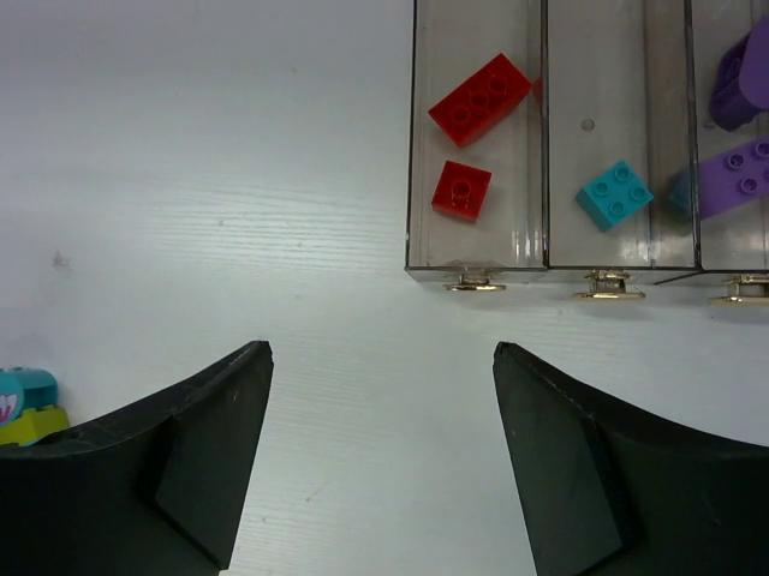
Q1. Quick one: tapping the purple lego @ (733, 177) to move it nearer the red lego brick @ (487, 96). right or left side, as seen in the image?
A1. right

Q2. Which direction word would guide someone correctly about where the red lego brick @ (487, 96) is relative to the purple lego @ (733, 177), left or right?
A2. left

